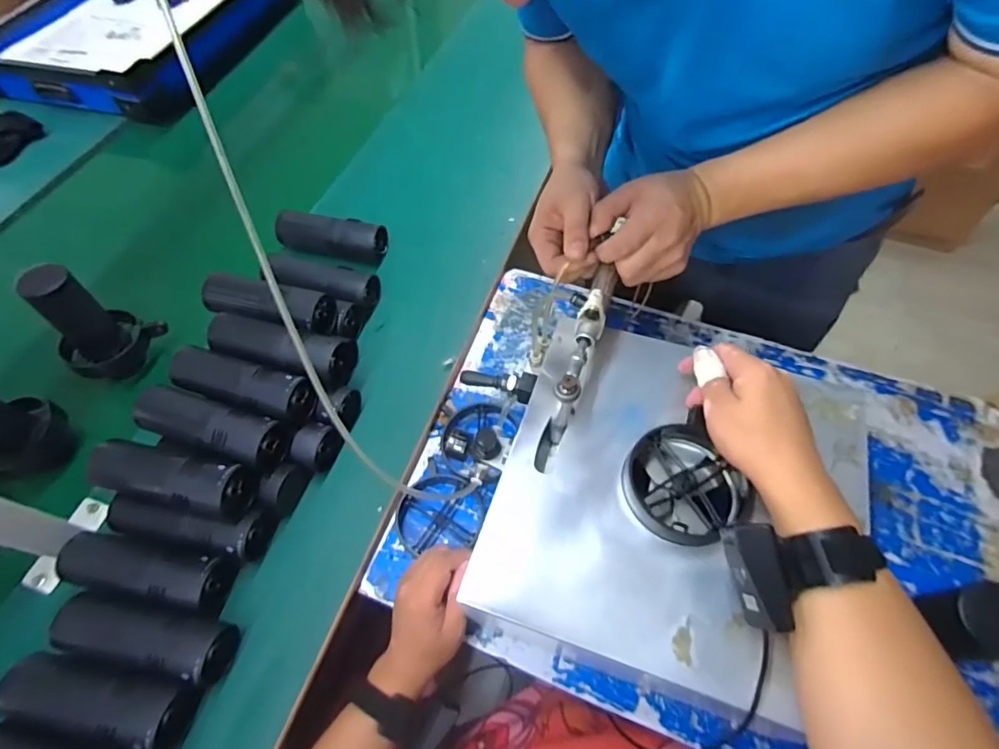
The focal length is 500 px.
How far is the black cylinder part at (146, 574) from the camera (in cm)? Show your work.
Edge pixels: (59, 554), (230, 590)
True size ≈ 18.4 cm
Size in the image = √((230 − 59)² + (590 − 554)²) = 175 px
Distance from the camera = focal length × true size / size in the image = 500 × 18.4 / 175 = 52.6 cm
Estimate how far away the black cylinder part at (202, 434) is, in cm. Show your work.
Edge pixels: (135, 403), (286, 453)
True size ≈ 17.2 cm
Size in the image = √((286 − 135)² + (453 − 403)²) = 159 px
Distance from the camera = focal length × true size / size in the image = 500 × 17.2 / 159 = 54.1 cm
